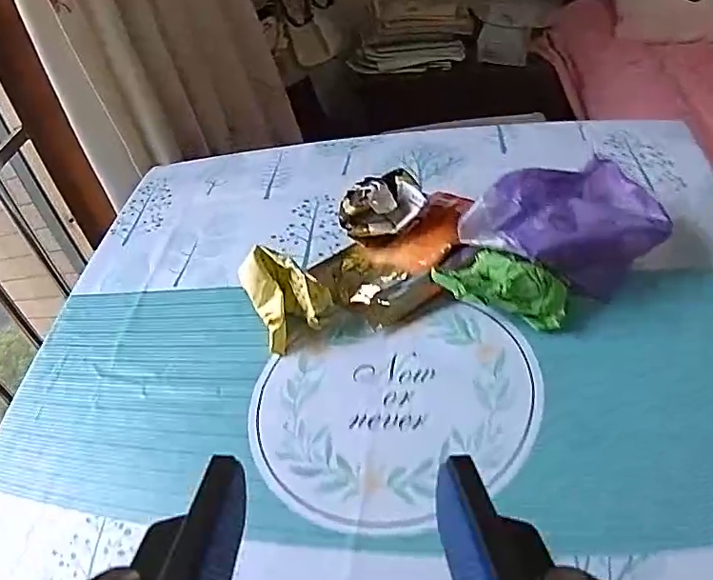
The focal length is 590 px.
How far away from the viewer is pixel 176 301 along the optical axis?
0.520 m

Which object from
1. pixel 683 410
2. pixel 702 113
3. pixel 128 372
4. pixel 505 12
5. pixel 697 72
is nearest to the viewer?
pixel 683 410

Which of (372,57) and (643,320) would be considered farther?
(372,57)

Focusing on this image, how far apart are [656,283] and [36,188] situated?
3.070 ft

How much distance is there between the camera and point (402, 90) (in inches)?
47.03

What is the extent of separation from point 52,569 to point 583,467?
1.203 ft

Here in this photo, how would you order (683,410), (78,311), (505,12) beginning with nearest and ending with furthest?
1. (683,410)
2. (78,311)
3. (505,12)

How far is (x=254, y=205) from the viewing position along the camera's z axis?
0.605 meters

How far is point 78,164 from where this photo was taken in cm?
89.6

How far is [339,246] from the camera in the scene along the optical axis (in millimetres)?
526

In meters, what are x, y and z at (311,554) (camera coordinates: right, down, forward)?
(-0.026, 0.158, 0.323)

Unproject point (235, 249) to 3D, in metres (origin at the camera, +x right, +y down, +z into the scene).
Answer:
(-0.117, -0.040, 0.557)

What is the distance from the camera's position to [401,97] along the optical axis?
120.3cm

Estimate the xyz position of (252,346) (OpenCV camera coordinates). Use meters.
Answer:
(-0.082, 0.044, 0.457)

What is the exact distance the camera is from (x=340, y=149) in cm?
65.3

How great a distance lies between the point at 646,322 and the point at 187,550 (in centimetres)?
39.1

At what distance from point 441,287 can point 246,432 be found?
179 mm

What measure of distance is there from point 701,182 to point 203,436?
19.83 inches

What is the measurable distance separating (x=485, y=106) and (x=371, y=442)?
95.7 centimetres

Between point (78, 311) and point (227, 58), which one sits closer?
point (78, 311)

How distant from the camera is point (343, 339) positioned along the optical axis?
44.3 centimetres

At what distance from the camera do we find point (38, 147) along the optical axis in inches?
34.52

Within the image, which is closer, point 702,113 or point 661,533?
point 661,533
